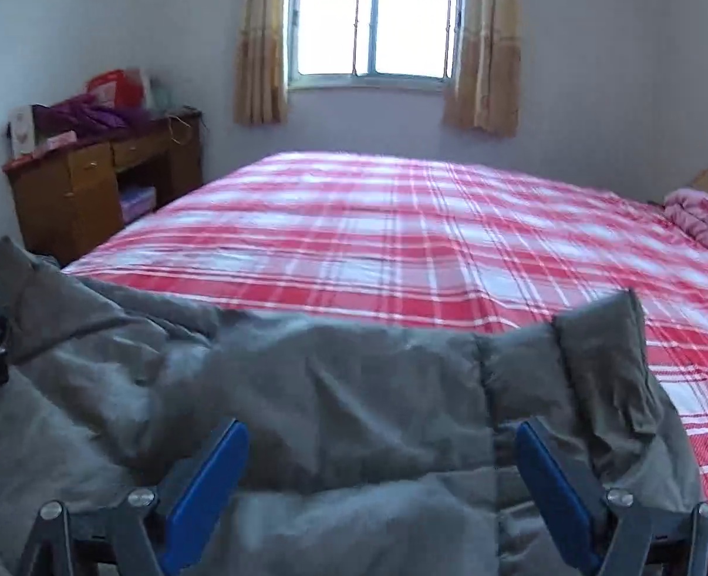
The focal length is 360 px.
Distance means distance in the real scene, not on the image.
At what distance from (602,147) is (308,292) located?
211.9 centimetres

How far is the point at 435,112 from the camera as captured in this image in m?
1.812

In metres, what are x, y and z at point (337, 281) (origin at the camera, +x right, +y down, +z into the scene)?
(-0.018, -0.007, 0.387)

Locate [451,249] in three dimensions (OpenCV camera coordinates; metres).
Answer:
(0.131, -0.053, 0.471)

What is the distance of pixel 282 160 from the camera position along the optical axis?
1.143m

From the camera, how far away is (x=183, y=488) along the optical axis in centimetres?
7.0

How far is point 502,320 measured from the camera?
32.3 cm

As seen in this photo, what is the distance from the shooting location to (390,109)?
1.853m

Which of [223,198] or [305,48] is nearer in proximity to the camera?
[223,198]

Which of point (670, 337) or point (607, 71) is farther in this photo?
point (607, 71)

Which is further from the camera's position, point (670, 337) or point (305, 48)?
point (305, 48)

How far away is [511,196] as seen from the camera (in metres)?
0.806

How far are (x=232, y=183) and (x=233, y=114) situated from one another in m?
1.456

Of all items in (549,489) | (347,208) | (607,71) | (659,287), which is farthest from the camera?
(607,71)

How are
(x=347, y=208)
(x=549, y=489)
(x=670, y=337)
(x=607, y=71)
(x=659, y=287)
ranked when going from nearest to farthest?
(x=549, y=489) < (x=670, y=337) < (x=659, y=287) < (x=347, y=208) < (x=607, y=71)

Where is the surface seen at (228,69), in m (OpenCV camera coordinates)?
(-0.787, -1.370, 1.843)

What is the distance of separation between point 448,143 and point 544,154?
56.2cm

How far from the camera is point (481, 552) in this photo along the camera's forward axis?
0.393ft

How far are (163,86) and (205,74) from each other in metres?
0.319

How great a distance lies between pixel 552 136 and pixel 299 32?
1.606 meters

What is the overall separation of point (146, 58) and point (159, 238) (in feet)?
7.615

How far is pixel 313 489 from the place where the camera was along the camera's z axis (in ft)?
0.506

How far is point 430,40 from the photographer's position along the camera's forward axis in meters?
1.695
